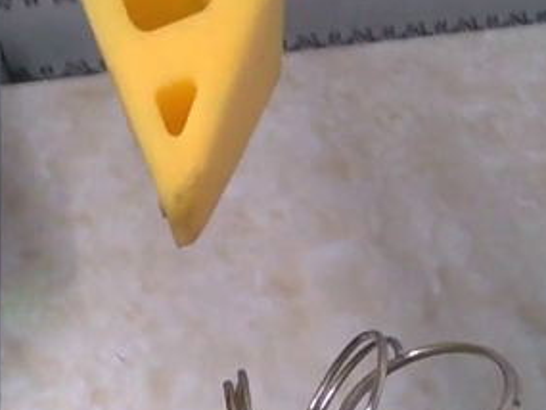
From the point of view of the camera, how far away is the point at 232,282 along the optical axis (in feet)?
1.716

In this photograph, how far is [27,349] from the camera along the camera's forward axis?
1.563ft

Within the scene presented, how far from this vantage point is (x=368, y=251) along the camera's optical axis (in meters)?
0.548

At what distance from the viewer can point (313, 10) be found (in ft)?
2.542

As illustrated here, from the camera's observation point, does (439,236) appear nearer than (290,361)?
No

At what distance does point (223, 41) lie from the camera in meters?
0.089

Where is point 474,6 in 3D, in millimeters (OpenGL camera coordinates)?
(213, 210, -820)

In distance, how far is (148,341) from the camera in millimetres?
485

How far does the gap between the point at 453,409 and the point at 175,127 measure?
16.14 inches

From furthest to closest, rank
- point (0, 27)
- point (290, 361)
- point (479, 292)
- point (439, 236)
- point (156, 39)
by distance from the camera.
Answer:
1. point (0, 27)
2. point (439, 236)
3. point (479, 292)
4. point (290, 361)
5. point (156, 39)

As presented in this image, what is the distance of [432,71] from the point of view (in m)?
0.706

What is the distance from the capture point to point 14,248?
537 millimetres

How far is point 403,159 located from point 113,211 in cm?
23.5

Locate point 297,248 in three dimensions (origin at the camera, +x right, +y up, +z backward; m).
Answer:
(0.018, -0.032, -0.547)

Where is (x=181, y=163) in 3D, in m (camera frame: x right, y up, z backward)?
(-0.011, 0.005, -0.088)

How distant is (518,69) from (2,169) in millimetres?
467

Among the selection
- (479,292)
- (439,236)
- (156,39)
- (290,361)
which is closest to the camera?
(156,39)

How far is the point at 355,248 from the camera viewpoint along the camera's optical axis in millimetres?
549

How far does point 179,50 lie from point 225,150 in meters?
0.013

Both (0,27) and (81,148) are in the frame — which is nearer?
(81,148)

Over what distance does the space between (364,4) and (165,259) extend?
0.389 m

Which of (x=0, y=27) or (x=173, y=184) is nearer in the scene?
(x=173, y=184)

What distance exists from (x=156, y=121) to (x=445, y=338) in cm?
44.0
